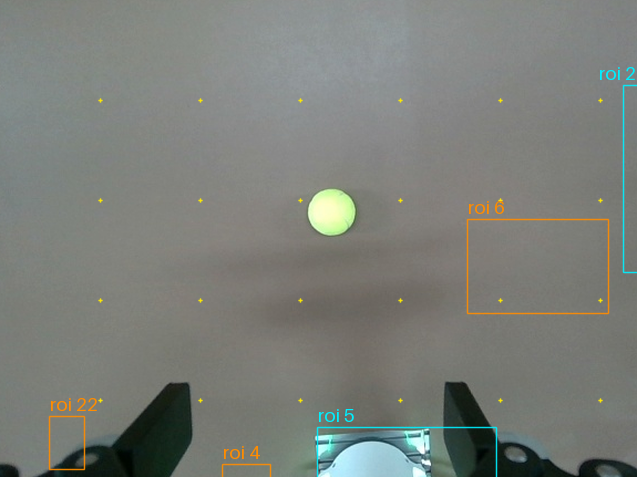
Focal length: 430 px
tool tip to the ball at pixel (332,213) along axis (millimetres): 431
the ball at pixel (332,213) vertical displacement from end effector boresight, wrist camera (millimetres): 44 up
